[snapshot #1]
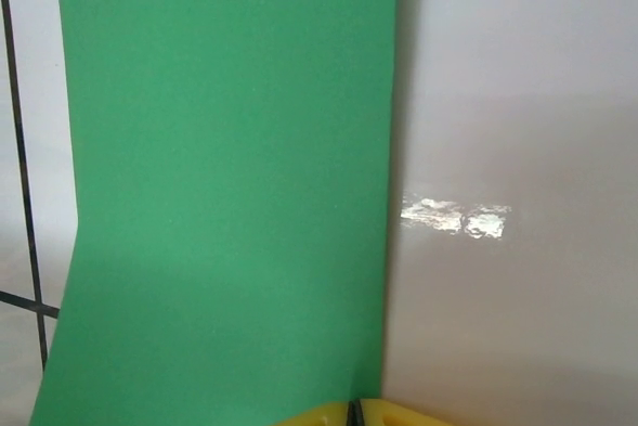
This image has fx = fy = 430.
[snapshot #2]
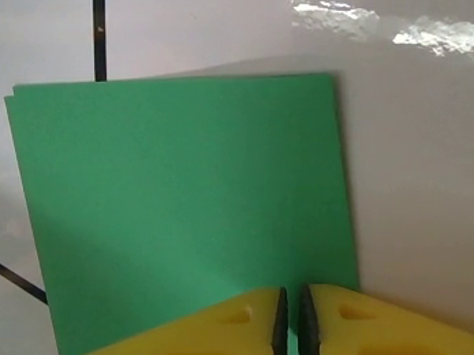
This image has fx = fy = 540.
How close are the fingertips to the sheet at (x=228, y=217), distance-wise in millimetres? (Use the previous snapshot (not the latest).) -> Roughly 55 millimeters.
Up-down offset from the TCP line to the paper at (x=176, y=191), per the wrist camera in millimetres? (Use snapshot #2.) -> Looks like 11 millimeters up.
